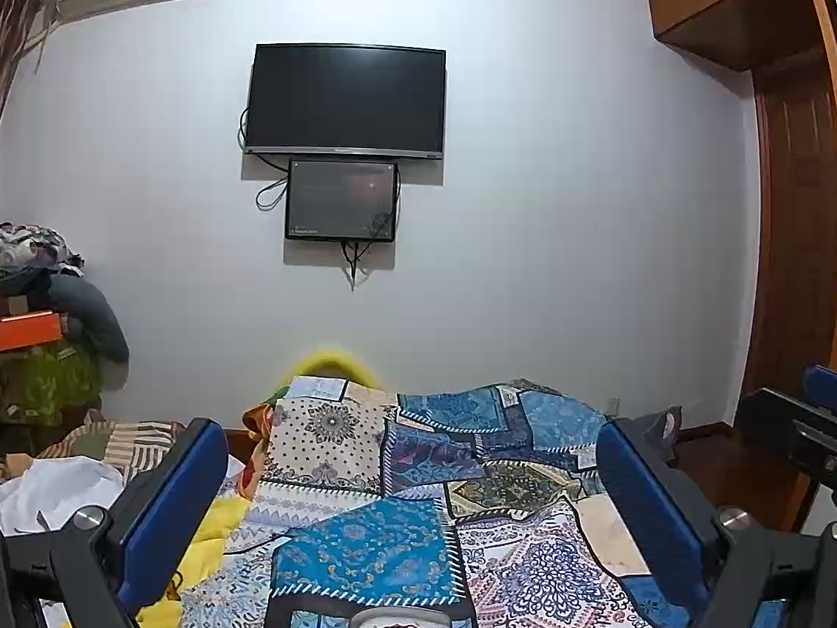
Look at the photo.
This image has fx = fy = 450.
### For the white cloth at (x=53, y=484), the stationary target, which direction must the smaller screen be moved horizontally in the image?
left

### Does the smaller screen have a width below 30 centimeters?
nope

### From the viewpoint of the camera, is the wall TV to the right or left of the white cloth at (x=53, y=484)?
right

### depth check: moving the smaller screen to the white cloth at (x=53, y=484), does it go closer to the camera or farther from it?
closer

